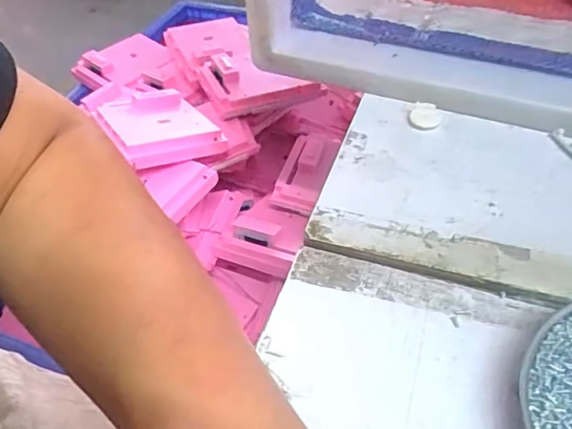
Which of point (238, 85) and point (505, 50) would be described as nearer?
point (505, 50)

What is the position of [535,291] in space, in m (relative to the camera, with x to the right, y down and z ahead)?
(0.140, 0.043, 0.300)

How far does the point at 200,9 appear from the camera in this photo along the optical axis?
1126 mm

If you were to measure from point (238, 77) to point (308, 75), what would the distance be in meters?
0.32

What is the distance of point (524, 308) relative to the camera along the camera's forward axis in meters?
0.30

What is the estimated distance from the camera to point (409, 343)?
287 millimetres

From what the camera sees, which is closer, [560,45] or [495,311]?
[495,311]

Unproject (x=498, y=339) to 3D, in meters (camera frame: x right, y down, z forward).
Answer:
(0.114, 0.067, 0.287)

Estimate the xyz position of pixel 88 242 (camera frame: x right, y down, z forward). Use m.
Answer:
(-0.079, 0.011, 0.215)

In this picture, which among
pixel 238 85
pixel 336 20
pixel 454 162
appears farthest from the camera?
pixel 238 85

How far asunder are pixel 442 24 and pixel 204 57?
43.0 centimetres

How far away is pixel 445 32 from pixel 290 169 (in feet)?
1.00

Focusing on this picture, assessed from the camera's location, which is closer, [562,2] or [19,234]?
[19,234]

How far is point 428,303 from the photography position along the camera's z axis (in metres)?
0.31

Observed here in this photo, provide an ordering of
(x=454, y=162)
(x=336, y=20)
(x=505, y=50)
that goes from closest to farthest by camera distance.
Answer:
(x=454, y=162), (x=505, y=50), (x=336, y=20)

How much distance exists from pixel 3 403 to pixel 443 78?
0.39 meters

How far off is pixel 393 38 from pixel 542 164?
0.548ft

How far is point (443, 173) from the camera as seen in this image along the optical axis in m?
0.37

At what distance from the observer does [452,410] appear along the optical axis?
0.863 feet

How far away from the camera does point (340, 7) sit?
0.50m

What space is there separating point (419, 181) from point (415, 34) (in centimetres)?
15.7

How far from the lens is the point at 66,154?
25.3 cm

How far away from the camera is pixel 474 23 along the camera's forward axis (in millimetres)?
463
